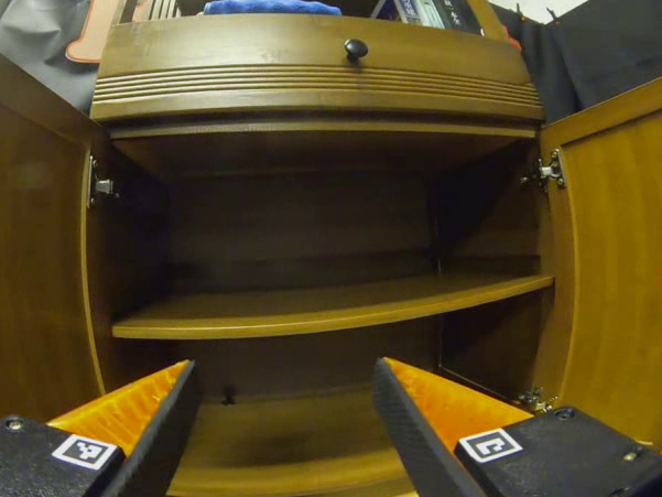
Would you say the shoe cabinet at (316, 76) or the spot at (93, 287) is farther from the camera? shoe cabinet at (316, 76)
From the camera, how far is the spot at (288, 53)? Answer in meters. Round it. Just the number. 0.30
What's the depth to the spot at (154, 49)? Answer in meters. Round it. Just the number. 0.26
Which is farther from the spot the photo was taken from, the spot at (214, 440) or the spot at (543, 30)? spot at (543, 30)
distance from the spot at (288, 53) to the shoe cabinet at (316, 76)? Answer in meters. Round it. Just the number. 0.04
